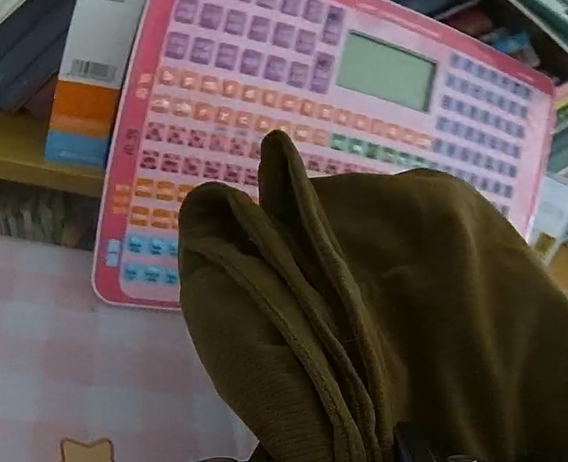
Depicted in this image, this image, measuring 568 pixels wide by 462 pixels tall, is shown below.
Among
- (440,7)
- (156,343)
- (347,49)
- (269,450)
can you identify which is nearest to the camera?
(269,450)

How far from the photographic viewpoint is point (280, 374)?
123mm

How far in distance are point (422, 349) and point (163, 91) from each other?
0.20 metres

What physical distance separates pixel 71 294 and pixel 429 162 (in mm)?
240

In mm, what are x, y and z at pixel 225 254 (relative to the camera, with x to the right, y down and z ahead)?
(-16, 6, 144)

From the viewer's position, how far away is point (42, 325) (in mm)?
266

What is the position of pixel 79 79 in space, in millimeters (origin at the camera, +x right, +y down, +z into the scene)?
(-122, -92, 298)

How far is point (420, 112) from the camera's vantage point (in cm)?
34.3

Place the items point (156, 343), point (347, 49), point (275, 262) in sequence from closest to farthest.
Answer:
point (275, 262) < point (156, 343) < point (347, 49)

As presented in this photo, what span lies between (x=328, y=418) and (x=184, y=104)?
217 millimetres

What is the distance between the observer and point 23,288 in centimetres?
28.2

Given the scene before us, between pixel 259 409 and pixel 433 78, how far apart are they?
285mm

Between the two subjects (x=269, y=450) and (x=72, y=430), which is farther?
(x=72, y=430)

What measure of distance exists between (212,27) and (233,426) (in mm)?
214

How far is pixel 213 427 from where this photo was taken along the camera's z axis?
250 mm

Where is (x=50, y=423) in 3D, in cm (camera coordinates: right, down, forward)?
(-10.9, 8.3, 22.0)

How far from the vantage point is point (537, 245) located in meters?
0.45

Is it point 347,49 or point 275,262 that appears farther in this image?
point 347,49

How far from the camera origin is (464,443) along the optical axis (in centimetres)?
13.7

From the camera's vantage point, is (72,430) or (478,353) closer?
(478,353)

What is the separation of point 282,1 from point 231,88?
0.06m

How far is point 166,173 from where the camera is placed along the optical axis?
0.962 ft

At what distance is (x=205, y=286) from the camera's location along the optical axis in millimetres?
142
